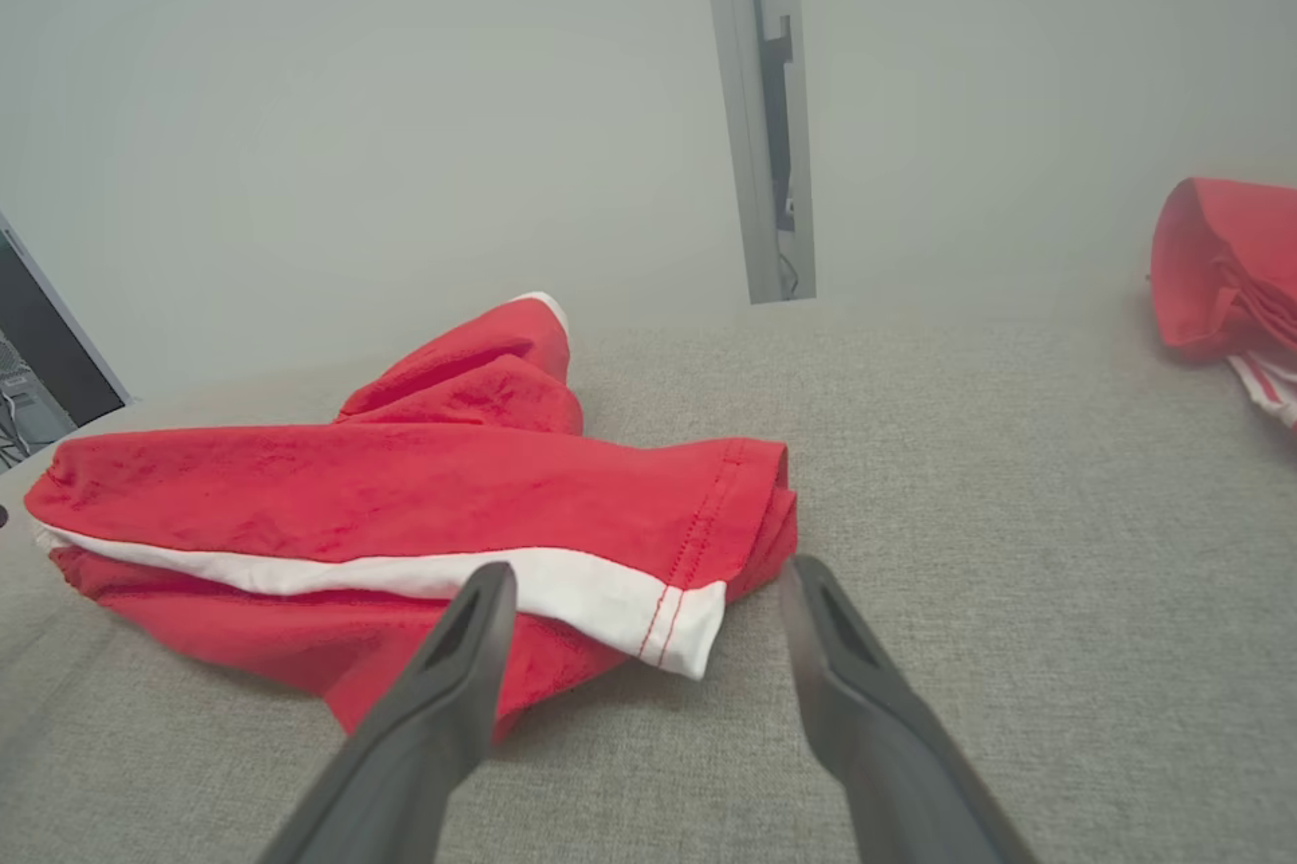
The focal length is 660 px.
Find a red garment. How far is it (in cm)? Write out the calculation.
Position in the image: (279, 542)
Opposite edges: (151, 632), (759, 440)
Apparent size = √((759 − 151)² + (632 − 440)²) = 638 px
True size ≈ 21.8 cm
Distance from the camera = focal length × true size / apparent size = 660 × 21.8 / 638 = 22.6 cm
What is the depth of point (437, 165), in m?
0.684
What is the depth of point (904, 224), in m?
0.627
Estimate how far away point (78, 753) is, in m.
0.225
